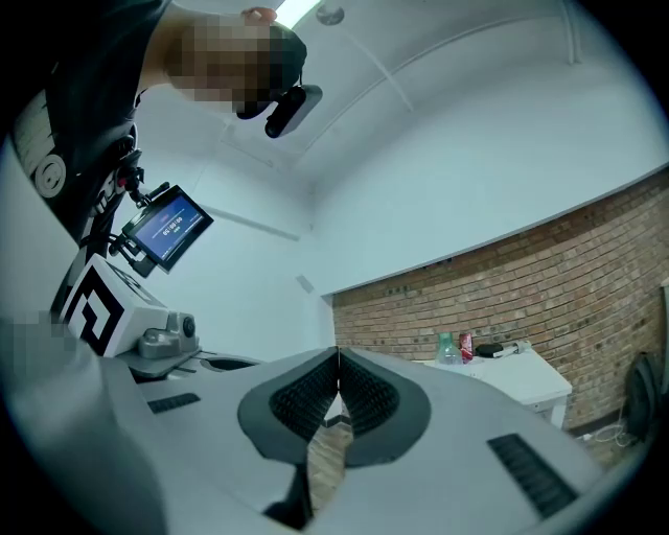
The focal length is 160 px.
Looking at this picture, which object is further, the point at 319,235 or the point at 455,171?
the point at 319,235

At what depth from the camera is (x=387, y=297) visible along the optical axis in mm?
1314

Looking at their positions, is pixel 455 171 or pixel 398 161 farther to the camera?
pixel 398 161

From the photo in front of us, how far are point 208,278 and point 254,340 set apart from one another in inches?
25.96

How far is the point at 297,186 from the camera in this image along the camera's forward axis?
211.6 cm

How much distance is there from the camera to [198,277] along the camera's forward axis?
1.036 m

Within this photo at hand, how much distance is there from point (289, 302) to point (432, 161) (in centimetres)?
188.3

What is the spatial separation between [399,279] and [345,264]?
1.758 feet

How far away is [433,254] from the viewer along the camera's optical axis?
0.970 m

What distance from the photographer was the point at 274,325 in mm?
1398

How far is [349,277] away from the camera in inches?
57.60

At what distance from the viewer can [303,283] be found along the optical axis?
173.0cm

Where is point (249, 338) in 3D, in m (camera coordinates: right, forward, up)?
(-0.764, 1.195, -0.607)

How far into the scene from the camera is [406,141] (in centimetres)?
125.9

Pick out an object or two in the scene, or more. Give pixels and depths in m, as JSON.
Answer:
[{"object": "bottle", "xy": [446, 348], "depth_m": 0.575}, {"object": "red can", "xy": [466, 344], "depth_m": 0.780}]

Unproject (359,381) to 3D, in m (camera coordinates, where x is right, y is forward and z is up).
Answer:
(0.013, 0.082, -0.068)

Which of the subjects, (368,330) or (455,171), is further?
(368,330)

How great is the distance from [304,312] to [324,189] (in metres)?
1.670
